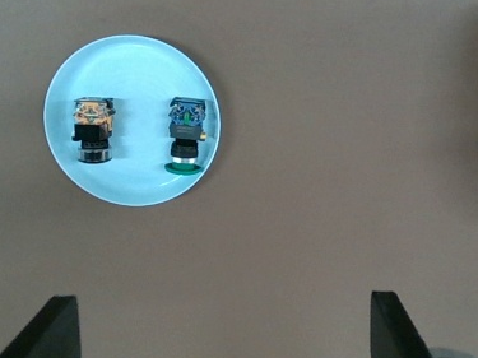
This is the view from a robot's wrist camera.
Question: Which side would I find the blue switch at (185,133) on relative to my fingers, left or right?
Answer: left

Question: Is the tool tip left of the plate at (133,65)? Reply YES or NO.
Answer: NO

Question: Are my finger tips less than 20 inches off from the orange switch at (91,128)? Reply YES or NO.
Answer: YES

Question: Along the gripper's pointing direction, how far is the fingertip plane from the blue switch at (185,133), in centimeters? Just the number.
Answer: 34.6

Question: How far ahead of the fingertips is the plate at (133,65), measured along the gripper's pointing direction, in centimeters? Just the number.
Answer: 36.4

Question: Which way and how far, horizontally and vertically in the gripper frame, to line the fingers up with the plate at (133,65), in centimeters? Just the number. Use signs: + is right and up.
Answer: (-12.3, 8.4)

